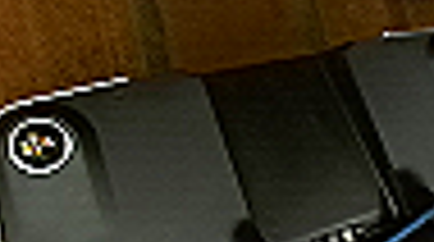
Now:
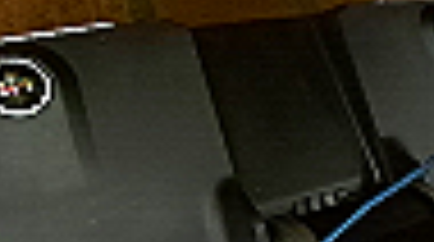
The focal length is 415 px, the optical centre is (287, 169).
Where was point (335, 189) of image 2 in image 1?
[353, 224]
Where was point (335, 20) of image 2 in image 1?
[343, 58]
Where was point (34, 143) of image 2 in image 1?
[57, 197]
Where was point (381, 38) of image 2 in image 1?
[389, 72]
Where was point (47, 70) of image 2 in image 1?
[70, 129]
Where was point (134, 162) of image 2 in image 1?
[152, 209]
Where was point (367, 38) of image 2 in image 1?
[375, 73]
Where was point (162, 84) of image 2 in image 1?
[176, 132]
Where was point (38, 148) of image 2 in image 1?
[61, 202]
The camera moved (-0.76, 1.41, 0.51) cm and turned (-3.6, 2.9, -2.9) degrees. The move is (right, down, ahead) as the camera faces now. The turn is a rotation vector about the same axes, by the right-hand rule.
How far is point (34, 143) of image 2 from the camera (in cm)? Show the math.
Same point in image 1: (57, 197)
Lens distortion: small
Corrected for the turn = (57, 197) rotated by (3.6, -2.9, 2.9) degrees = (29, 159)
Shift in y = 159 - 143 = 16 px
Pixels from centre = 159 - 169 = -10 px
Depth = (focal length · move down - pixels from centre · move ahead) / shift = (415 · 1.41 - (-10) · 0.51) / 16 = (585.15 - (-5.1)) / 16 = 590.25 / 16 = 36.9 cm
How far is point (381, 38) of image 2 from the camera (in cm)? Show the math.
Same point in image 1: (389, 72)
Lens distortion: small
Corrected for the turn = (389, 72) rotated by (3.6, -2.9, 2.9) degrees = (374, 50)
Shift in y = 50 - 38 = 12 px
Pixels from centre = 50 - 169 = -119 px
Depth = (focal length · move down - pixels from centre · move ahead) / shift = (415 · 1.41 - (-119) · 0.51) / 12 = (585.15 - (-60.69)) / 12 = 645.84 / 12 = 53.8 cm
